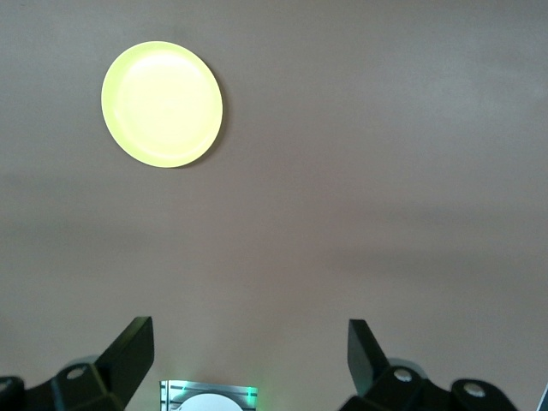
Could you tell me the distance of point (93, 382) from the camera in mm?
104

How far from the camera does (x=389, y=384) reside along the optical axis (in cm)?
10.0

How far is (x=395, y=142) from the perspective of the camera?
0.53 meters

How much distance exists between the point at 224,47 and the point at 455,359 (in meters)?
0.69

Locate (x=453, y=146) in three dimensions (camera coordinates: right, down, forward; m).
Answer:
(0.283, -0.096, 0.527)

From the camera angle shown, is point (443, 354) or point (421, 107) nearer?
point (421, 107)

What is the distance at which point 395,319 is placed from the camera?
2.006 feet

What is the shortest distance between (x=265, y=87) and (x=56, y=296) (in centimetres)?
53.3

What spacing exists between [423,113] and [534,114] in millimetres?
173

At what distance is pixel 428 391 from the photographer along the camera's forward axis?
0.332 ft

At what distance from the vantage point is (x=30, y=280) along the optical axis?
60.0 centimetres

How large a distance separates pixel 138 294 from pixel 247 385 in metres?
0.28

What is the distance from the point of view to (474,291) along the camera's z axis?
0.59 metres

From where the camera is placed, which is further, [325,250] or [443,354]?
[443,354]

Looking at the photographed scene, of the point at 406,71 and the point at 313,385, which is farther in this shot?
the point at 313,385

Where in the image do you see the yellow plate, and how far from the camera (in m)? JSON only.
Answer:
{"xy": [162, 104], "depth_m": 0.513}

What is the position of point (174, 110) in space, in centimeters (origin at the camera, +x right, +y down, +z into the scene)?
(-15.9, -15.0, 51.5)

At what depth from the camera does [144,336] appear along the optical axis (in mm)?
140
